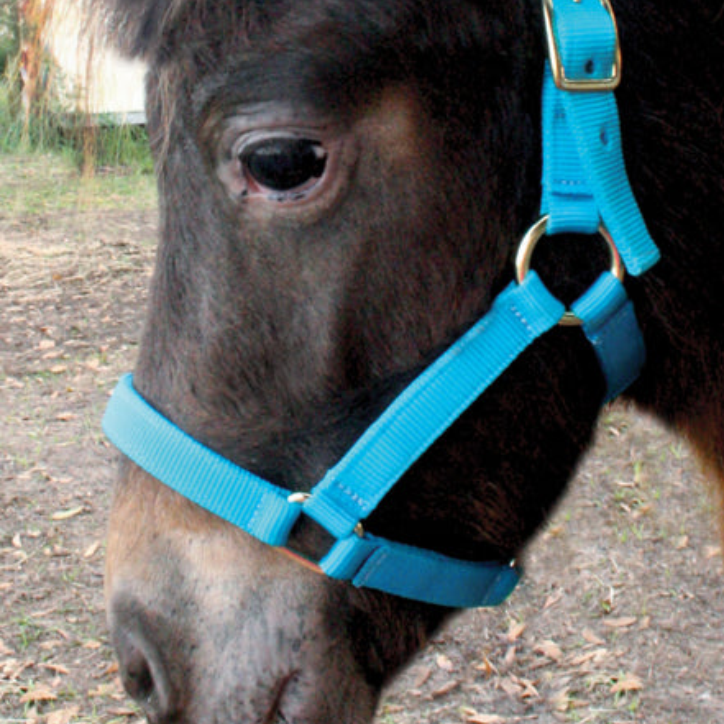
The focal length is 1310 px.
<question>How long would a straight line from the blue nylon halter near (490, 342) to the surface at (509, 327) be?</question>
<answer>9 mm</answer>
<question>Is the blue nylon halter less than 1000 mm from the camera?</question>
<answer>Yes</answer>
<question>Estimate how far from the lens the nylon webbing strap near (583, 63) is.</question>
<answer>454 mm</answer>
